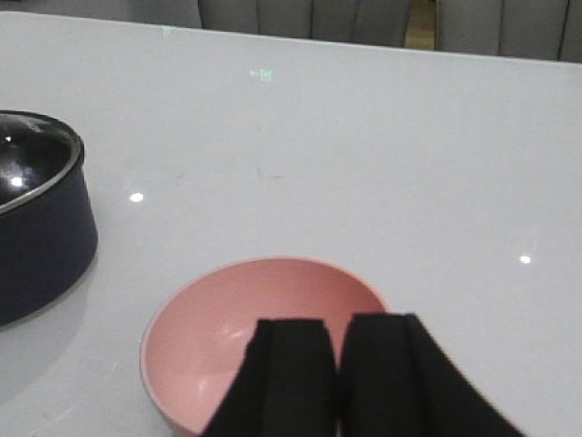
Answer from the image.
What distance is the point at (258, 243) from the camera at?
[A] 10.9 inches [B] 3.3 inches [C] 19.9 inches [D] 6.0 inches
C

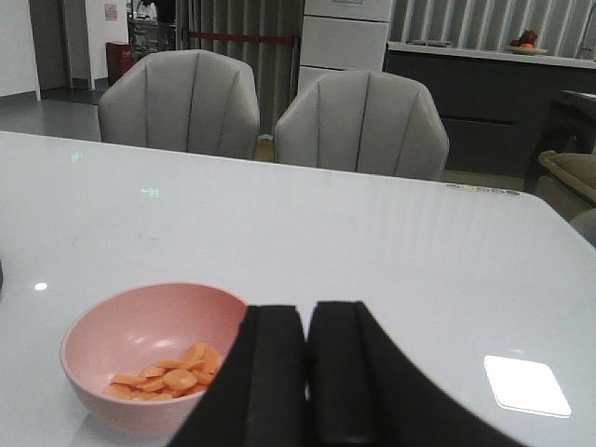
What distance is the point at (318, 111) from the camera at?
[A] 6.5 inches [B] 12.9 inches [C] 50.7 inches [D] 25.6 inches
C

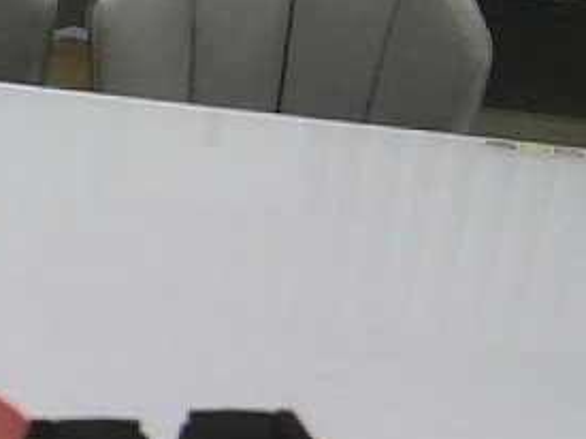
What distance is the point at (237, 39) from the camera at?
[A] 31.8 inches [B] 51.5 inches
B

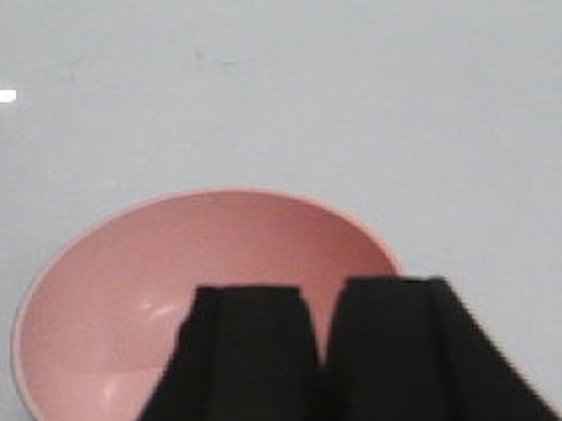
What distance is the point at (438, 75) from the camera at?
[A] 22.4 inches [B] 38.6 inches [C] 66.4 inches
A

